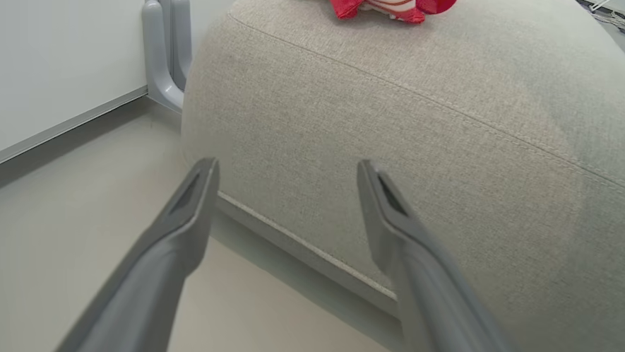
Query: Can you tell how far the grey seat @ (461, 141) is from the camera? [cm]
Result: 30.1 cm
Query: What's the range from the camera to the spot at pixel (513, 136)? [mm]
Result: 297 mm
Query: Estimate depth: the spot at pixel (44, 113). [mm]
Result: 471 mm
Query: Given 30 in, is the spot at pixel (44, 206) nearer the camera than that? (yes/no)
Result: yes
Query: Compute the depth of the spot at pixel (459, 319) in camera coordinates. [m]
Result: 0.066 m
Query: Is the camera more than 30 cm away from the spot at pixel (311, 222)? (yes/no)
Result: yes
